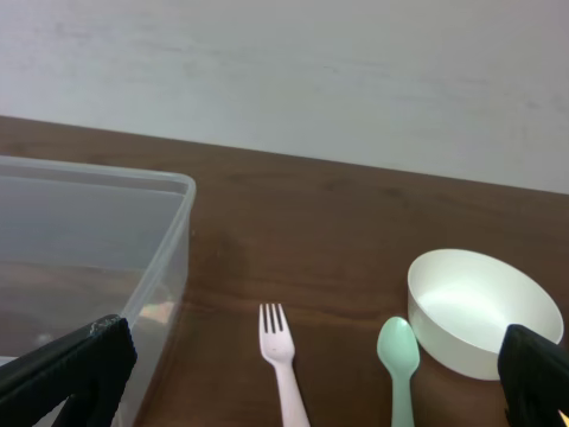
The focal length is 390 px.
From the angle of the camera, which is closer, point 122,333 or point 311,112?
point 122,333

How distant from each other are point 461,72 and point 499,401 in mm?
417

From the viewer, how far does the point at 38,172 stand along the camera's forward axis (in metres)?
0.306

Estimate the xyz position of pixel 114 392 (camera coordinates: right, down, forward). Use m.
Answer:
(-0.039, 0.042, 0.092)

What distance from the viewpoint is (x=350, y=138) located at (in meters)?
0.572

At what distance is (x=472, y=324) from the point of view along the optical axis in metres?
0.334

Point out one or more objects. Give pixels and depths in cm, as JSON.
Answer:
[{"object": "flat fork", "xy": [280, 363], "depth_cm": 28.4}]

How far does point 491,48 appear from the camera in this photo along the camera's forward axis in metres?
0.490

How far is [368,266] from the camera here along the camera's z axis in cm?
39.6

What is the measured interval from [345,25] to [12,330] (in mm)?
481

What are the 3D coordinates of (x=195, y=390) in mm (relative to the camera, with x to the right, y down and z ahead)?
(-61, 121, 268)

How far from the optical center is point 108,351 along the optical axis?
0.291 feet

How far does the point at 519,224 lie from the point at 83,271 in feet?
1.689

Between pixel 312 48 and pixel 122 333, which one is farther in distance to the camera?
pixel 312 48

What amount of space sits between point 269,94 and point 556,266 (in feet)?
1.403

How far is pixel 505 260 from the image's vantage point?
1.382 feet

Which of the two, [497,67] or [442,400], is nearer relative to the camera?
[442,400]

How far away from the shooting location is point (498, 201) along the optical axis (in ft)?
1.788
